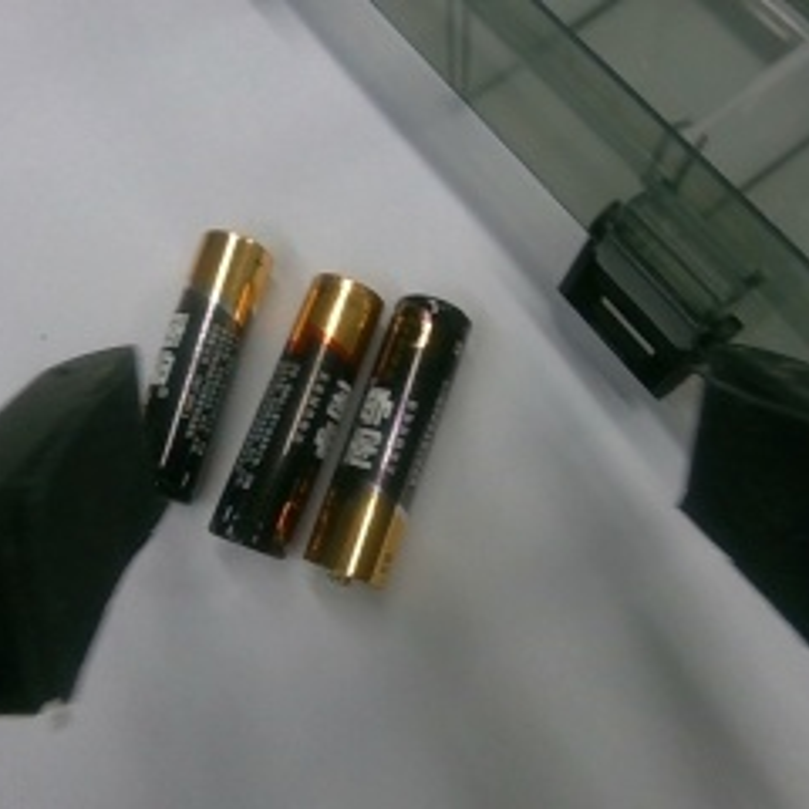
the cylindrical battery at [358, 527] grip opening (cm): 1.3
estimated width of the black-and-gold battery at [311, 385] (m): 0.013
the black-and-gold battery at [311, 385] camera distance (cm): 12.3
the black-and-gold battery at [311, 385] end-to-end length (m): 0.048
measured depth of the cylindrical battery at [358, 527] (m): 0.118
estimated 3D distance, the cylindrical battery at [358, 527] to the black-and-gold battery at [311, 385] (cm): 2.5
